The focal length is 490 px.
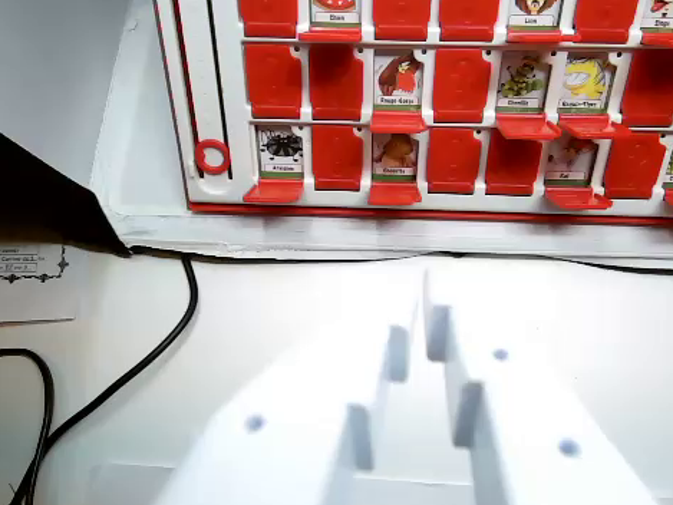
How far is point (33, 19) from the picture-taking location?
257mm

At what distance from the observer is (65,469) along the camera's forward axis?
0.270 meters

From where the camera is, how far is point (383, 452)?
0.260 meters

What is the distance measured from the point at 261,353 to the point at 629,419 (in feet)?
0.650

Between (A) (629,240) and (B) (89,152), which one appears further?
(B) (89,152)

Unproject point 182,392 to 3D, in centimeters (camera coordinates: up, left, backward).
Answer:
(-7.6, 8.3, -28.0)

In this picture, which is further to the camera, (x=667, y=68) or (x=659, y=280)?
(x=659, y=280)

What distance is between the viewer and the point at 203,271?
0.304 metres

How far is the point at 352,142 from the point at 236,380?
14.6 centimetres

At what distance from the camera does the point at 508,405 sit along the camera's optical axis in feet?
0.213

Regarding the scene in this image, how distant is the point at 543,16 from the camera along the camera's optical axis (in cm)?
23.0

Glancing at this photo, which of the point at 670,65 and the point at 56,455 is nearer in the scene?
the point at 670,65

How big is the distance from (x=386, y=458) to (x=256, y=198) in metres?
0.155

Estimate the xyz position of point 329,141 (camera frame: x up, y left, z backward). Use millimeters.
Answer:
(61, 4, -268)

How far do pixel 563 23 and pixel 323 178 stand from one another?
0.470ft

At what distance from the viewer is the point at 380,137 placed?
27.1 centimetres

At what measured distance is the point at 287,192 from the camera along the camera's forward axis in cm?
28.0

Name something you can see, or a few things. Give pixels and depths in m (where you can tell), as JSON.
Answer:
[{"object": "red game board", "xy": [465, 211], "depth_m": 0.281}, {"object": "black cable", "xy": [138, 366]}]
